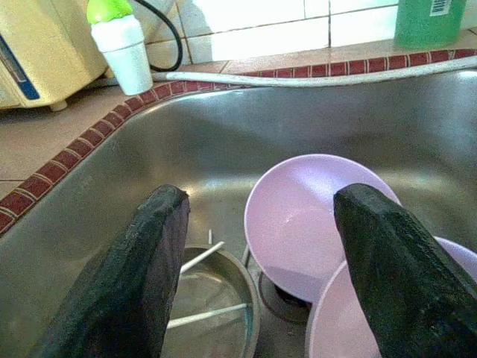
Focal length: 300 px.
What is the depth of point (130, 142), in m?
0.341
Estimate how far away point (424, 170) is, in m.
0.340
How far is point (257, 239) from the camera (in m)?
0.285
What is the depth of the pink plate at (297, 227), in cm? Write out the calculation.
Actual size ≈ 13.6 cm
Edge pixels: (262, 270), (353, 162)
Apparent size = √((353 − 262)² + (270 − 162)²) = 141 px
Depth = focal length × actual size / apparent size = 300 × 13.6 / 141 = 28.9 cm
